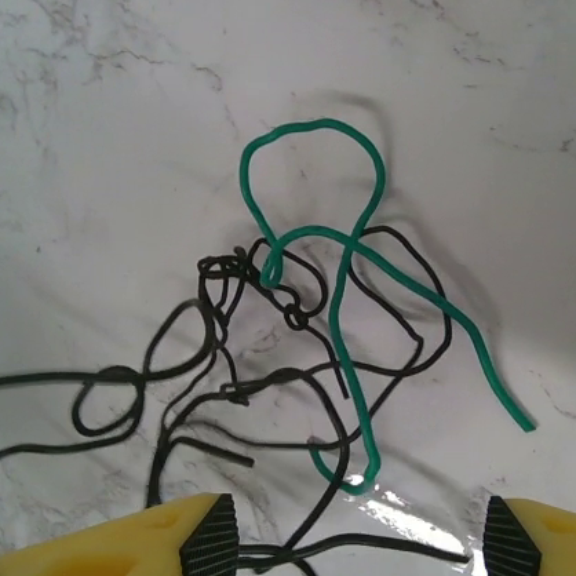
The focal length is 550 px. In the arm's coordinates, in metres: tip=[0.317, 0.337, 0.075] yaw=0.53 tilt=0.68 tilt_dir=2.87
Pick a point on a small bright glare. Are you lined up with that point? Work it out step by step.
Small bright glare: pixel (420, 528)
Spot straight below the gripper: (475, 446)
Error right in the image ≈ -0.016 m
Error up in the image ≈ -0.025 m
Image right, in the arm's axes = (cos(yaw), sin(yaw)) = (cos(0.53), sin(0.53)) = (0.863, 0.506)
Image up, in the arm's axes = (-sin(yaw), cos(yaw)) = (-0.506, 0.863)
Move = error right × image right + error up × image up = -0.016 × (0.863, 0.506) + (-0.025) × (-0.506, 0.863) = (-0.001, -0.030) m
New position = tip + move = (0.317, 0.337) + (-0.001, -0.030) = (0.316, 0.307) m
Length of the move = √((-0.001)² + (-0.030)²) = 0.030 m
Lined up (within 0.02 m)? 0.030 ≥ 0.02, so no
